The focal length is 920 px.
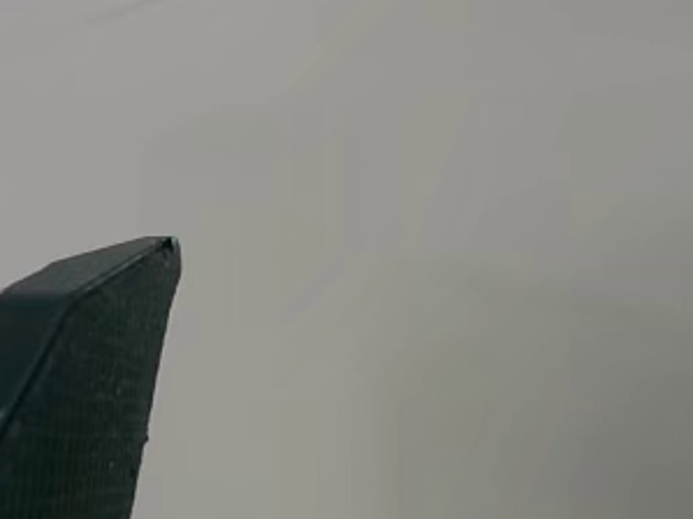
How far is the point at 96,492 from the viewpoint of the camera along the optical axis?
78mm

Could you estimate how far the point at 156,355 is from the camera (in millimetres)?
97

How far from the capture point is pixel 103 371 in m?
0.081

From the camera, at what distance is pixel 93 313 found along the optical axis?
0.080 metres

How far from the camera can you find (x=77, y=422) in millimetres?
75
